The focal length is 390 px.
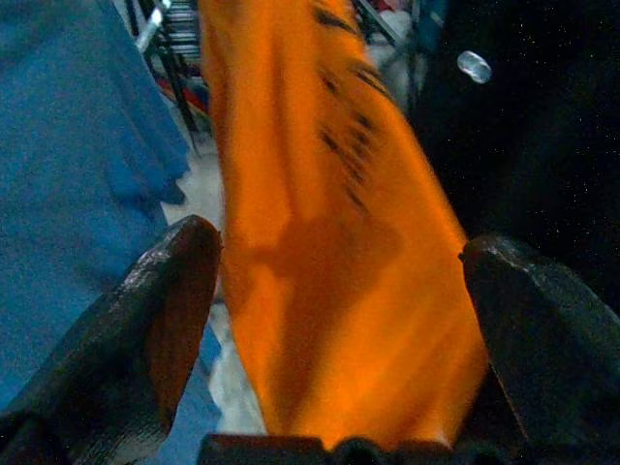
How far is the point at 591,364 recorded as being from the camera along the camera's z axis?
0.06 m

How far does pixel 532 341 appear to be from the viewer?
0.245 ft

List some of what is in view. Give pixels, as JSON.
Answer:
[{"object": "orange garment", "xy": [329, 193]}]

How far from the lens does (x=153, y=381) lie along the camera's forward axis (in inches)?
2.59

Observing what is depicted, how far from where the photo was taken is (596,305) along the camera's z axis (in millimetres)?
68

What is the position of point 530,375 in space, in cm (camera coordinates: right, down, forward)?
(4.3, 2.9, 7.6)

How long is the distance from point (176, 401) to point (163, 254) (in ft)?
0.09

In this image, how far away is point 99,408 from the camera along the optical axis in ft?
0.20

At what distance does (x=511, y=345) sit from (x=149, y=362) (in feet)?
0.23

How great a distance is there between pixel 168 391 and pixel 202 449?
1.3 cm

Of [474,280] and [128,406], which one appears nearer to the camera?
[128,406]

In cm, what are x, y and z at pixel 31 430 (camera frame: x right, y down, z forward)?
(-4.0, 2.9, 5.6)

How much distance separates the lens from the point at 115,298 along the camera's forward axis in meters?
0.07

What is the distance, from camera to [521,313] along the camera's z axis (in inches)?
3.06

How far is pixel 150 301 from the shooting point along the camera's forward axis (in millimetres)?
67

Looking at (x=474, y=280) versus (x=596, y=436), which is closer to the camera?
(x=596, y=436)
